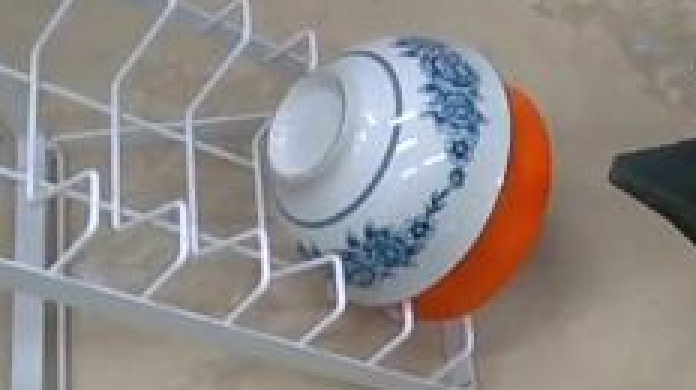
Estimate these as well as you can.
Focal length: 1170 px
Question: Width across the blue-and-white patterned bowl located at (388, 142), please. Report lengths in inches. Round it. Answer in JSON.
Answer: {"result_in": 4}

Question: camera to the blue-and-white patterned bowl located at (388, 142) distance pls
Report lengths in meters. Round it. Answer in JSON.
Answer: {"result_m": 0.44}

